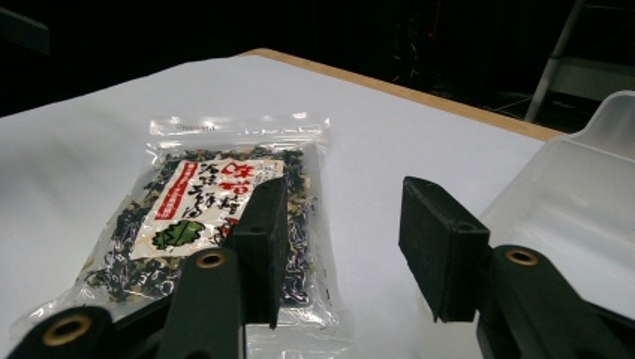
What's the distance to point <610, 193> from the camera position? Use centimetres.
It's roughly 23.6 centimetres from the lens.
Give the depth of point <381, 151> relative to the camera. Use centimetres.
Roughly 34.8 centimetres.
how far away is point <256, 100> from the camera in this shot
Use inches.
17.8 inches.
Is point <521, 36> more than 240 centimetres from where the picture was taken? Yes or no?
no
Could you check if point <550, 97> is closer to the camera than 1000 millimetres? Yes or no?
no
